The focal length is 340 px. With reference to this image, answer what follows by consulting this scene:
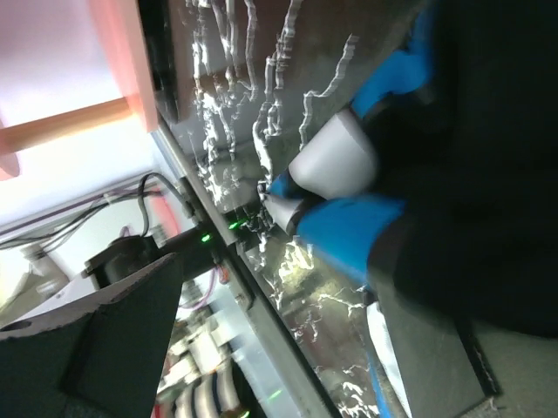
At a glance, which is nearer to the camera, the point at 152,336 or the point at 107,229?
the point at 152,336

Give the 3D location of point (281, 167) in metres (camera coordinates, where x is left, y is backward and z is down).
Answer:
(0.001, -0.216, -0.028)

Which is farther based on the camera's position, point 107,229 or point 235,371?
point 235,371

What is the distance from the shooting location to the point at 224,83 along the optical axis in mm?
237

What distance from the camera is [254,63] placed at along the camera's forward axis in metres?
0.190

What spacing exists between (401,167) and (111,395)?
0.104 metres

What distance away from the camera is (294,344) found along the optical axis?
1.241 ft

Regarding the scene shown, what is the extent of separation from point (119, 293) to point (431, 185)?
93 millimetres

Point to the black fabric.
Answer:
[488, 174]

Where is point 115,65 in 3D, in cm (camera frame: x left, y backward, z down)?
(21.4, -43.4, -18.9)

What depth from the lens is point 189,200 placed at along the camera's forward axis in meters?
0.477

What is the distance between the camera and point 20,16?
40.8cm

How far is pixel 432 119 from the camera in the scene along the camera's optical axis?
0.321ft

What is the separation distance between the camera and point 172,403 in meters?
1.131

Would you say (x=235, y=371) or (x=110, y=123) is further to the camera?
(x=235, y=371)

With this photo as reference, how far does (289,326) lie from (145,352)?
0.258m

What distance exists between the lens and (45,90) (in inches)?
19.55

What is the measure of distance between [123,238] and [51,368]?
0.380 meters
